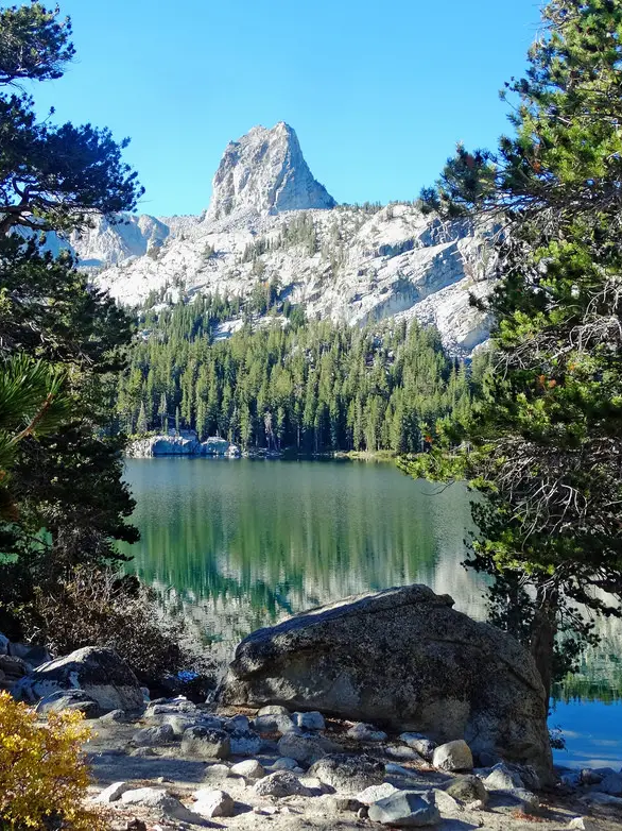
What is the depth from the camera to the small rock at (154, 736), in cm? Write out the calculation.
Edges: (131, 741), (175, 734)
True span parallel to the image plane ≈ 37.2 cm
Apparent span = sqrt((175 - 131)^2 + (741 - 734)^2) = 45 px
Focal length ≈ 810 px
Depth = focal length * true span / apparent span = 810 * 37.2 / 45 = 669.6 cm
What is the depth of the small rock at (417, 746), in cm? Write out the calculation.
Edges: (400, 734), (431, 757)
True span parallel to the image plane ≈ 34.8 cm
Apparent span = sqrt((431 - 400)^2 + (757 - 734)^2) = 39 px
Depth = focal length * true span / apparent span = 810 * 34.8 / 39 = 722.8 cm
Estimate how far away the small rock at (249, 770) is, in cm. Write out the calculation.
Edges: (229, 770), (265, 771)
True span parallel to the image plane ≈ 26.0 cm
Apparent span = sqrt((265 - 229)^2 + (771 - 770)^2) = 36 px
Depth = focal length * true span / apparent span = 810 * 26.0 / 36 = 585.0 cm
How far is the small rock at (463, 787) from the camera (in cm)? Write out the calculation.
Edges: (445, 790), (486, 790)
True span parallel to the image plane ≈ 30.3 cm
Apparent span = 486 - 445 = 41 px
Depth = focal length * true span / apparent span = 810 * 30.3 / 41 = 598.6 cm
